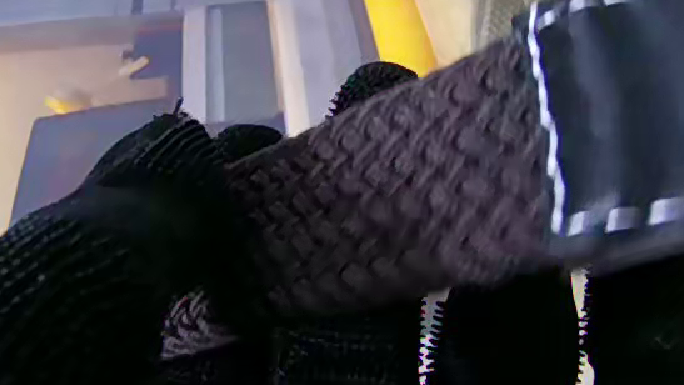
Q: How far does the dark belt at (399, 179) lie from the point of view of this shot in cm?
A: 9.0 cm
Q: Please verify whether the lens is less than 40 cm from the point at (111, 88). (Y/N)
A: N
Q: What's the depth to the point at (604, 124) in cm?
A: 7.7 cm
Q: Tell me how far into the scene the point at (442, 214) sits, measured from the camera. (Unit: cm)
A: 8.7 cm
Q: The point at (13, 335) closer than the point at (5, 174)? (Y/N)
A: Y
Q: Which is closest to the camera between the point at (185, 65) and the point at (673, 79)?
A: the point at (673, 79)
